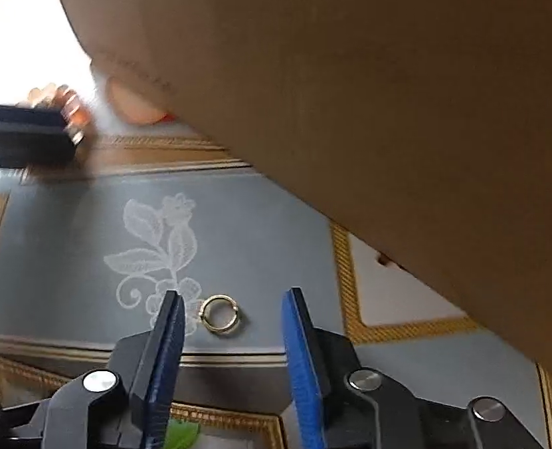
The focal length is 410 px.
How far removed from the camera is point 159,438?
0.242ft

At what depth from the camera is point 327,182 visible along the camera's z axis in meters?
0.130

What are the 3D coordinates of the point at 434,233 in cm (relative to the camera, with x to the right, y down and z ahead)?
(4.4, 0.3, 10.8)

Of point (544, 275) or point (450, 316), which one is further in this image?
point (450, 316)

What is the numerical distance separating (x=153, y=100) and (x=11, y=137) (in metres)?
0.069

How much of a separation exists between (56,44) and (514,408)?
0.314 metres

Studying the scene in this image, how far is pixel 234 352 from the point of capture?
13.2cm

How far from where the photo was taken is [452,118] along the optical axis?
7.4cm

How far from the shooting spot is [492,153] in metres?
0.073

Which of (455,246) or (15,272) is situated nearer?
(455,246)

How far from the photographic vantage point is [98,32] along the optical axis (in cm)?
16.3

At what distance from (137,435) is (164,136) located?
139 millimetres

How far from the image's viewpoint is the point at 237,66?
110mm

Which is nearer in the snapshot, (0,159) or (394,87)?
(394,87)

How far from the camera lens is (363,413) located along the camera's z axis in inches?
3.07

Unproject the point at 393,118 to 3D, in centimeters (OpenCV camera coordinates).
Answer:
(2.7, -2.3, 8.6)

